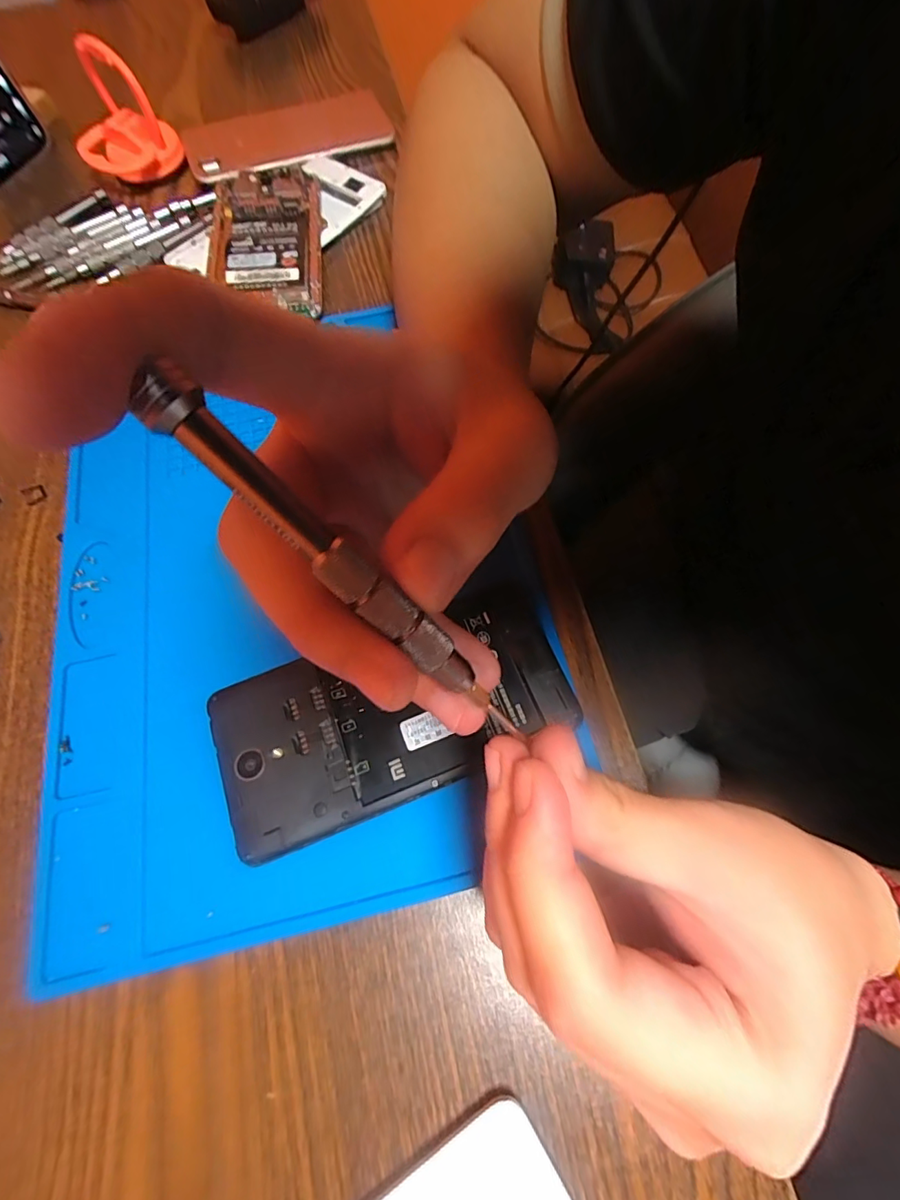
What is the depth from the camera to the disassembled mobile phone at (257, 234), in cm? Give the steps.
Edge pixels: (296, 168), (297, 314)
Real size across the line of sight ≈ 9.5 cm
Size in the image = sqrt((297 - 296)^2 + (314 - 168)^2) = 146 px
Focal length ≈ 490 px
Depth = focal length * real size / size in the image = 490 * 9.5 / 146 = 31.9 cm
